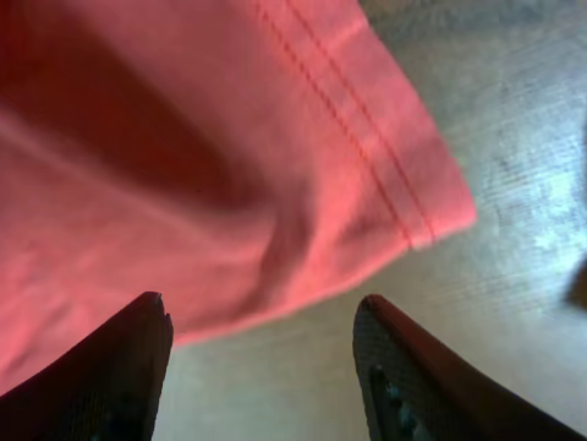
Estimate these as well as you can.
Depth reading at the spot at pixel (559,49) (inches)? Digits only. 4
How far off is the spot at pixel (417,229) from whoever took this picture (inches)? Digits only. 5
Say which is more distant from the camera: the spot at pixel (80,64) or the spot at pixel (262,278). spot at pixel (262,278)
What's the depth of the spot at pixel (550,66) in this frame (inches)? Digits only. 4
Camera distance of the spot at pixel (72,128) (inches)? Digits only. 5
